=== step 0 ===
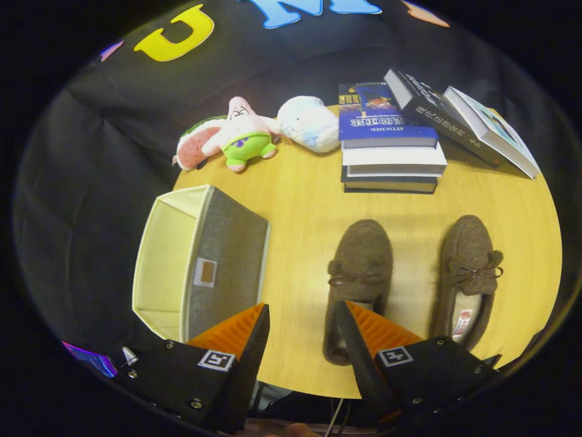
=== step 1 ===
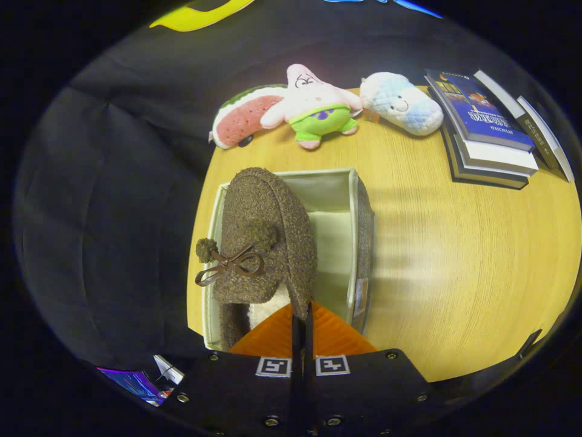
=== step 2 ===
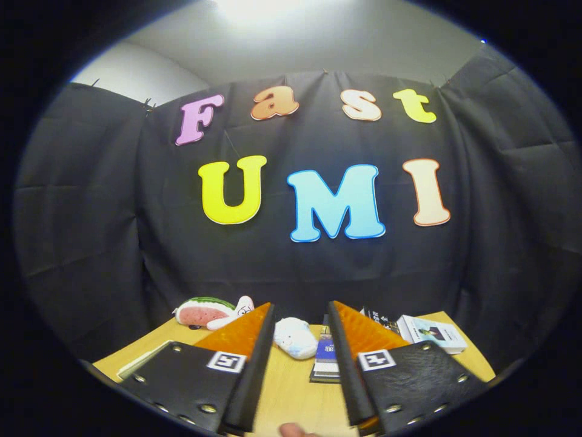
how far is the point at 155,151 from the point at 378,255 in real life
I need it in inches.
roughly 53.6 in
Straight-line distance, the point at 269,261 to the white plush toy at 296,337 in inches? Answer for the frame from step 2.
roughly 16.3 in
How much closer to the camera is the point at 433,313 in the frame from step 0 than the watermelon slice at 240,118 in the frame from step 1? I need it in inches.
9.0 in
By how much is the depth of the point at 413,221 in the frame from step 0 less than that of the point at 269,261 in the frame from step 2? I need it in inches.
21.4 in
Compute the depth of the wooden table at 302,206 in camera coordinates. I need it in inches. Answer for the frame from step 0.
roughly 15.4 in
